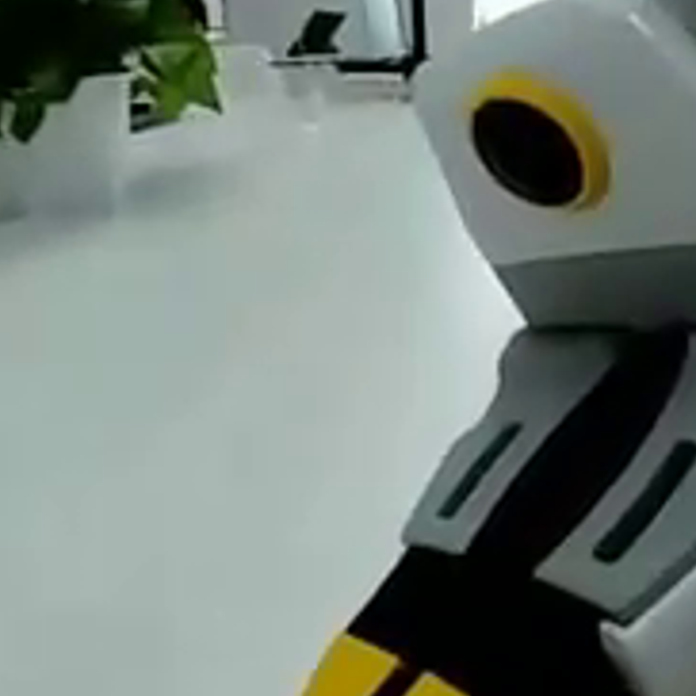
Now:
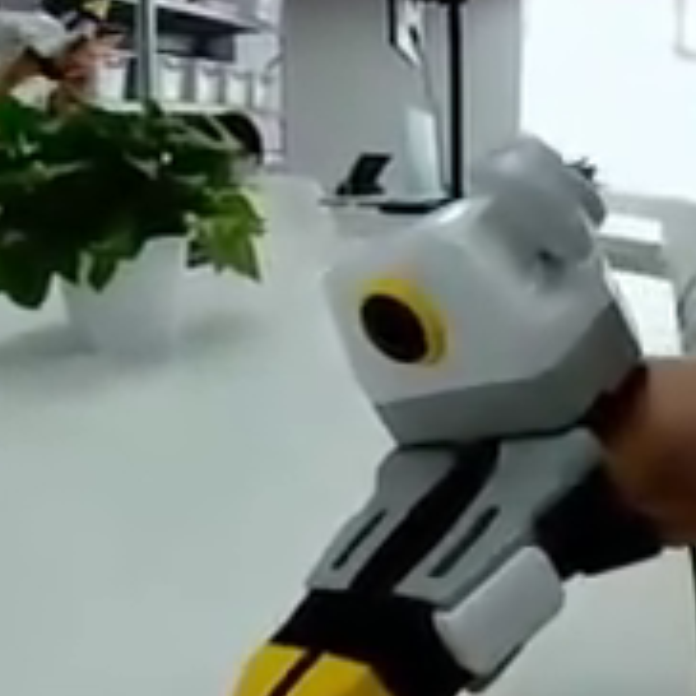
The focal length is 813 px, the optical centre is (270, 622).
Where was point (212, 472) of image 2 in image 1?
[178, 337]
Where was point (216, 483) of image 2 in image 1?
[185, 351]
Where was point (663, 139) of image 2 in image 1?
hidden
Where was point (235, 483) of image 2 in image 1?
[211, 349]
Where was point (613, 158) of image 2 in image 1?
hidden
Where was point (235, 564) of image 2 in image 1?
[225, 459]
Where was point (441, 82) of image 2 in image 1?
out of view
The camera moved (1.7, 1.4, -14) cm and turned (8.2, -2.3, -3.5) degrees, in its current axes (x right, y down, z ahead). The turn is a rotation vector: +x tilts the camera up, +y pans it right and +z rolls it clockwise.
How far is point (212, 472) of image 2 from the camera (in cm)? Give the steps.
Same point in image 1: (178, 337)
Lens distortion: too large to triangulate
Depth by eye ≈ 55.8 cm
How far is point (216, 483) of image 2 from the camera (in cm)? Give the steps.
Same point in image 1: (185, 351)
Lens distortion: too large to triangulate
Depth by eye ≈ 53.8 cm
